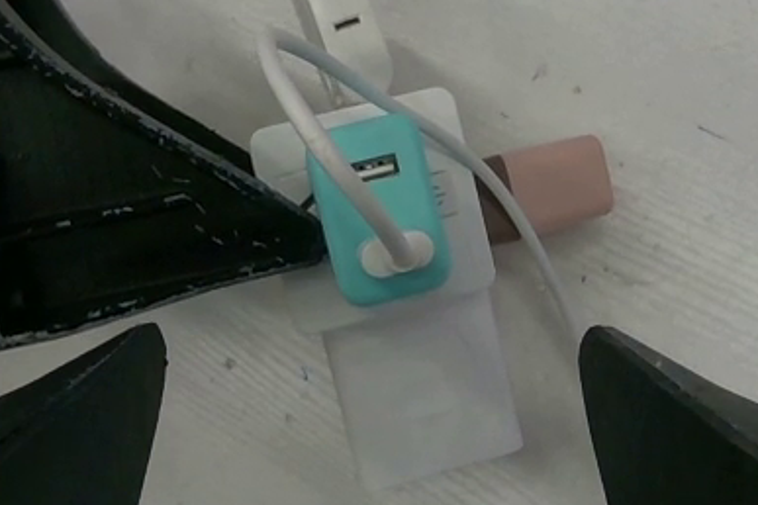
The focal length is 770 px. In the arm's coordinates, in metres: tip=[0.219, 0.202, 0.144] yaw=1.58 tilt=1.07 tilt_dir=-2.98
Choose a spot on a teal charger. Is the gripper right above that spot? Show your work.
Teal charger: pixel (382, 147)
Going straight down, the gripper lands at: (447, 359)
Gap right in the picture: about -0.001 m
Gap up in the picture: about 0.043 m
Picture right, in the arm's axes = (cos(yaw), sin(yaw)) = (cos(1.58), sin(1.58)) = (-0.009, 1.000)
Picture up, in the arm's axes = (-sin(yaw), cos(yaw)) = (-1.000, -0.009)
Move = gap right * picture right + gap up * picture up = -0.001 * (-0.009, 1.000) + 0.043 * (-1.000, -0.009) = (-0.043, -0.001) m
Target = tip + move = (0.219, 0.202) + (-0.043, -0.001) = (0.176, 0.201) m
Length of the move = sqrt((-0.043)^2 + (-0.001)^2) = 0.043 m
Lined up (within 0.02 m)? 0.043 >= 0.02, so no
